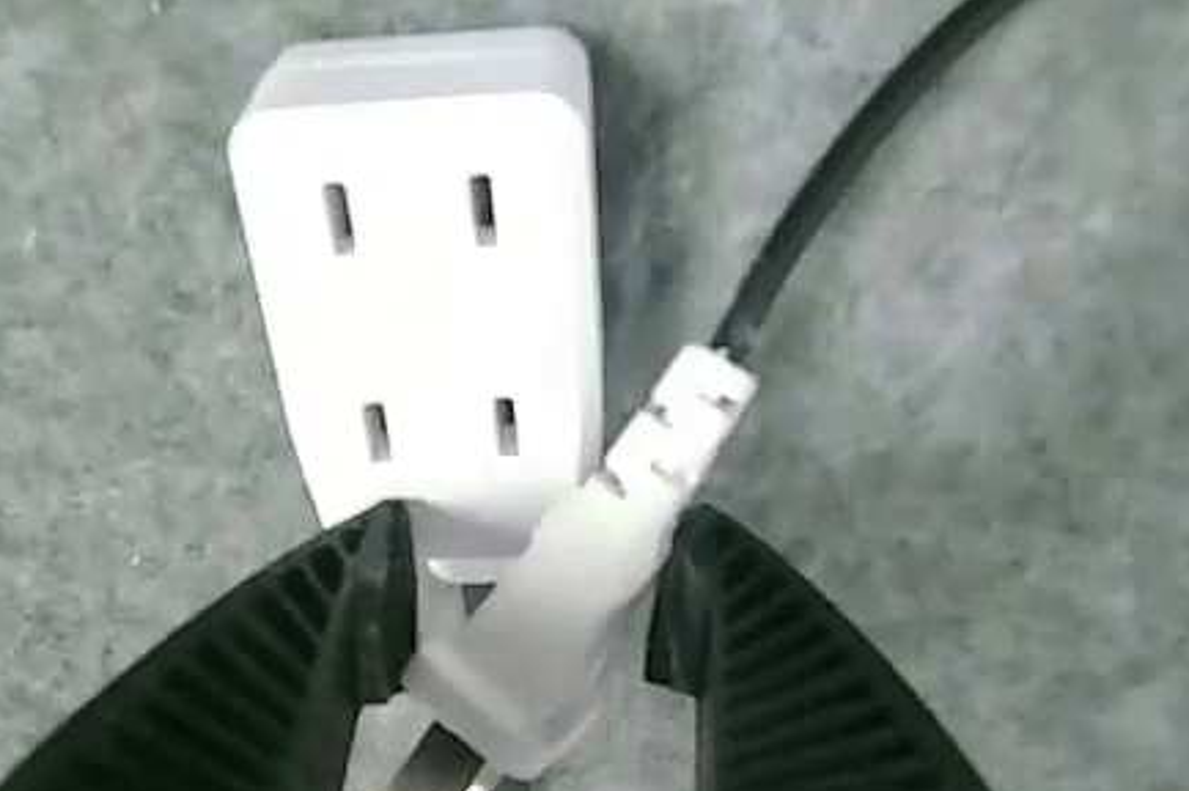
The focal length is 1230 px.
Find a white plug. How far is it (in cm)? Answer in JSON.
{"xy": [416, 174], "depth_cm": 9.7}
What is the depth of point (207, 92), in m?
0.12
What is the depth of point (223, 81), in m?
0.12
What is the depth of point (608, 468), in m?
0.12
